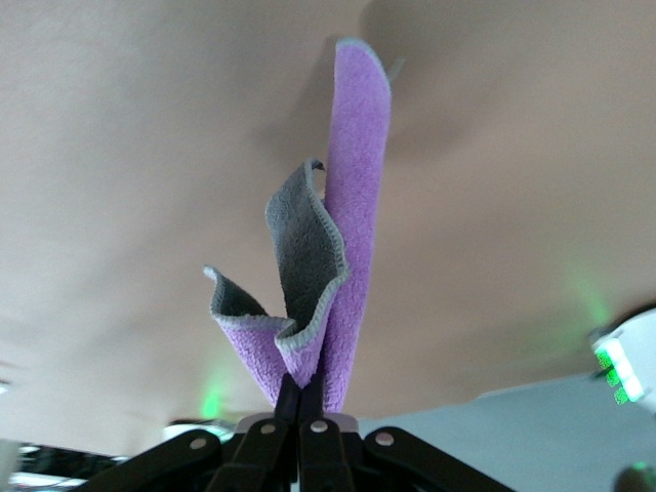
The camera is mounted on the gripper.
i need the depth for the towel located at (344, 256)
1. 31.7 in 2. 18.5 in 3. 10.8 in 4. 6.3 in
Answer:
4.
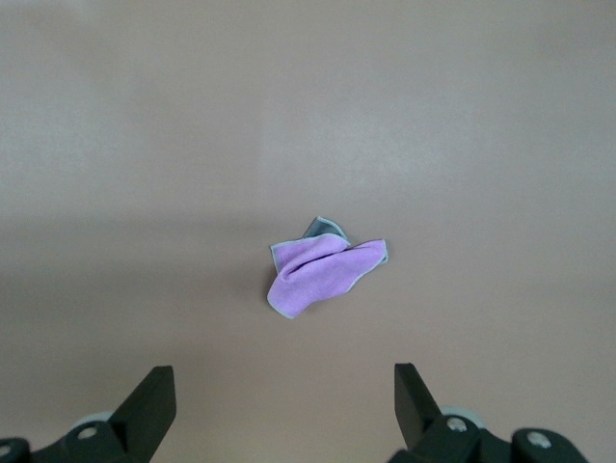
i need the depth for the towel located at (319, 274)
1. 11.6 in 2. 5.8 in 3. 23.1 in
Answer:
3.
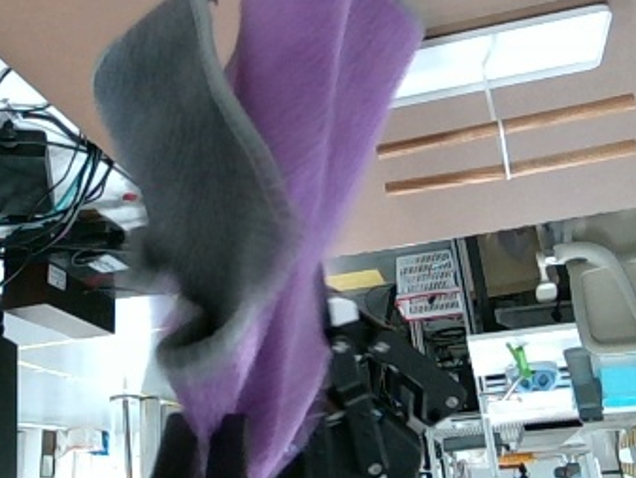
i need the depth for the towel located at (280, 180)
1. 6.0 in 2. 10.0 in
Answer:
1.
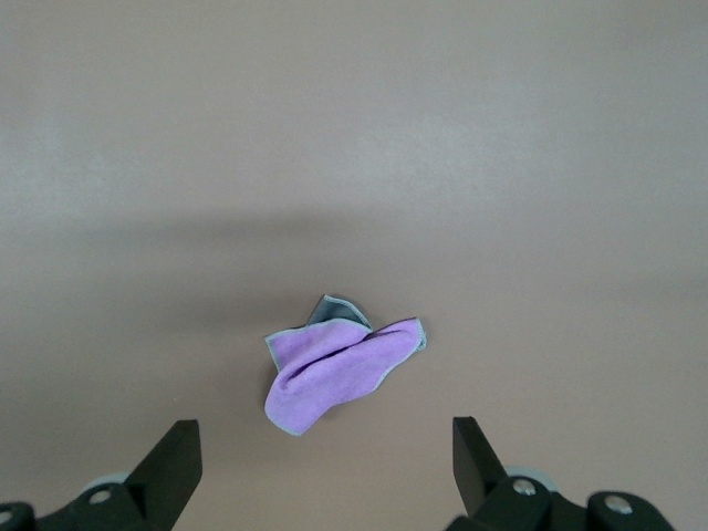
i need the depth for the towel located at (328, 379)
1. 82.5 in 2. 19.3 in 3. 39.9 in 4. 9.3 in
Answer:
2.
